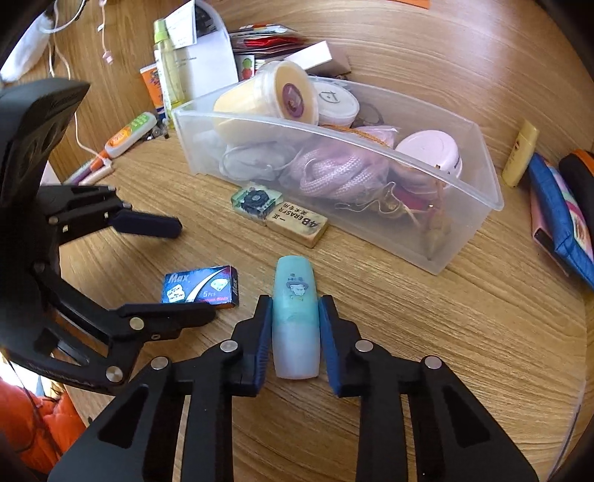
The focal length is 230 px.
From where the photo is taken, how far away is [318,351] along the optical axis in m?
0.11

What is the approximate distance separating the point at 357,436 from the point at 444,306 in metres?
0.10

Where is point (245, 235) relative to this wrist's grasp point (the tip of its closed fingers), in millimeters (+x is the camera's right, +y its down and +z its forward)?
(-36, -44, 38)

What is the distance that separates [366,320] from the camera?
0.12m

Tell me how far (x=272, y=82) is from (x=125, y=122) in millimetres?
399

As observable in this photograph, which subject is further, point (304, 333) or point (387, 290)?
point (387, 290)

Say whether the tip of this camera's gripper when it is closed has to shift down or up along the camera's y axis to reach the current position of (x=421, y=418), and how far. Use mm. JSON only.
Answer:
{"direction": "down", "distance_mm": 19}

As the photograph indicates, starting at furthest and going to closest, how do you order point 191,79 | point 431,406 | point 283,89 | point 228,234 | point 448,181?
point 191,79, point 228,234, point 283,89, point 448,181, point 431,406

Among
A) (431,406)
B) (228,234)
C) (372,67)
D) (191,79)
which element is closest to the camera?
(431,406)

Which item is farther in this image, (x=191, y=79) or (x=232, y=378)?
(x=191, y=79)

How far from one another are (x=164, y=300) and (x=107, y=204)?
80 mm

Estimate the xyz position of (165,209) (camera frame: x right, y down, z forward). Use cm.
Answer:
(-12.3, -3.6, 19.4)

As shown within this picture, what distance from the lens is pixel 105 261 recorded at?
157 millimetres

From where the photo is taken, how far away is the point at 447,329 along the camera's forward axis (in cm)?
11.4

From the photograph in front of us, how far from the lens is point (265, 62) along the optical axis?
0.780 feet

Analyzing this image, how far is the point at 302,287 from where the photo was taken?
12.2cm

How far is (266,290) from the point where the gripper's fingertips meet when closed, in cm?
2.2

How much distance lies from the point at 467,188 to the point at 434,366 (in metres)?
0.08

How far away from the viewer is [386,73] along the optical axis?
251 mm

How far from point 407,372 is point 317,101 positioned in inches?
7.81

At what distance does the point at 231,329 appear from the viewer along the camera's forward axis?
0.403 ft

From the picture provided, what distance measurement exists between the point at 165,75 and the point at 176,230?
1.001ft

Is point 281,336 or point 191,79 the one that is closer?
point 281,336

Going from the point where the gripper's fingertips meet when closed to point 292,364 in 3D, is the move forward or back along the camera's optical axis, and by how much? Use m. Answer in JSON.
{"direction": "back", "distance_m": 0.030}

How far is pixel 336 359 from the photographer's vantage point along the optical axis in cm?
7.5

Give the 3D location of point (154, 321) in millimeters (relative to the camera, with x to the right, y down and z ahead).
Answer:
(-68, 37, 93)

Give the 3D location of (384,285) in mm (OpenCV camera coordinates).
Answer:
(58, 25, 137)
